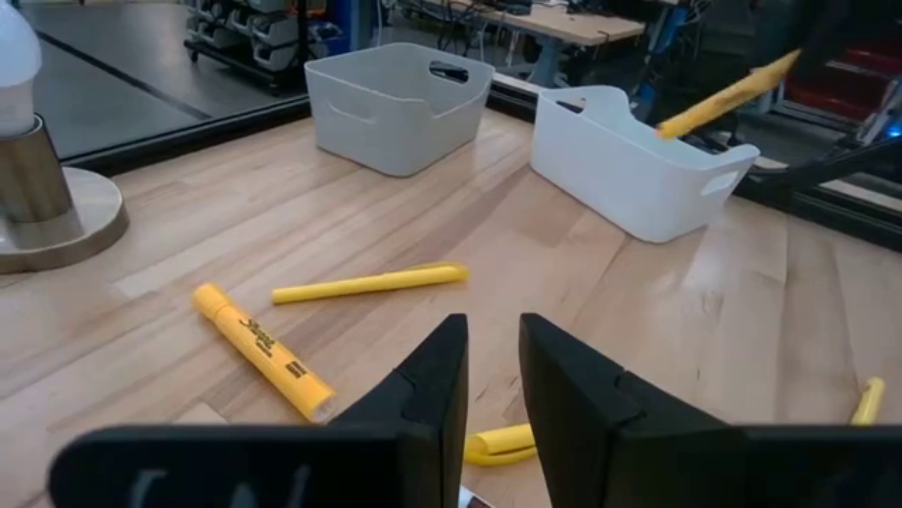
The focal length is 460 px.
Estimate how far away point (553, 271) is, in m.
0.37
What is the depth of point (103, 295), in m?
0.28
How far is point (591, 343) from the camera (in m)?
0.31
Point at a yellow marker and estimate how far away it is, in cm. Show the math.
Location: (443, 273)
Edges: (273, 295), (466, 269)
Size in pixels = √((466 − 273)² + (295 − 269)²) = 195 px
Actual size ≈ 13.4 cm
Distance from the camera = focal length × actual size ÷ size in pixels = 460 × 13.4 ÷ 195 = 31.6 cm
